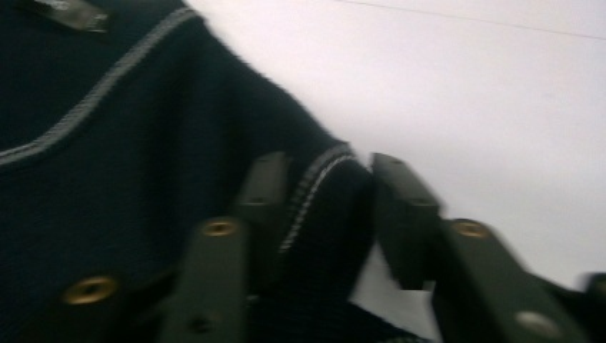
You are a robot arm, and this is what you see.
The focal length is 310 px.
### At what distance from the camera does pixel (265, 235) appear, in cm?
It's roughly 7.3cm from the lens.

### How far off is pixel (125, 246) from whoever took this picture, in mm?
Somewhere near 97mm.

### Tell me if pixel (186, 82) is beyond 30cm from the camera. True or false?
false

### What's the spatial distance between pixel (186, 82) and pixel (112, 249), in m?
It comes to 0.081m.

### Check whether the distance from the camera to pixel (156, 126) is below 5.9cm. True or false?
false

